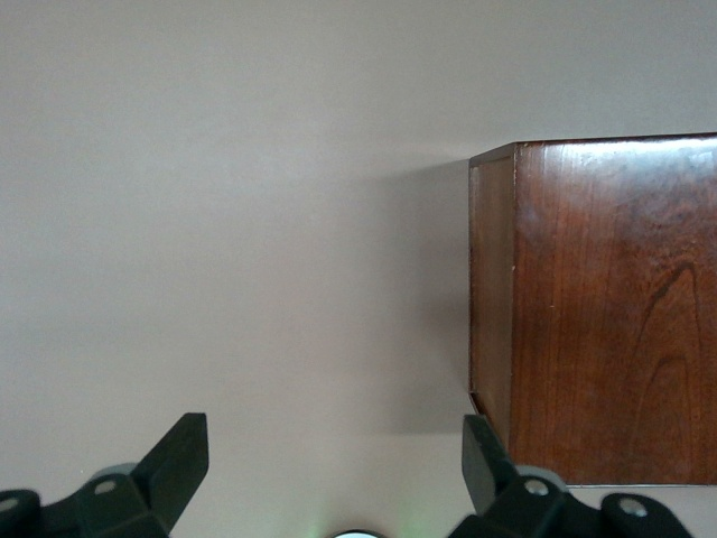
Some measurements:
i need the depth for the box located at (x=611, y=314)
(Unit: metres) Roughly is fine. ~0.41 metres.
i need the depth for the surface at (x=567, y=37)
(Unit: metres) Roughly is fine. ~0.56 metres.
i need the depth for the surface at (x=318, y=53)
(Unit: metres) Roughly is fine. ~0.57 metres.
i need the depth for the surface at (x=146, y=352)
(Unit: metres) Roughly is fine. ~0.67 metres.
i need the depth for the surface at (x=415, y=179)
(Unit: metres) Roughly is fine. ~0.60 metres.
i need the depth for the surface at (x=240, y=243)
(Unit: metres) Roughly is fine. ~0.63 metres.
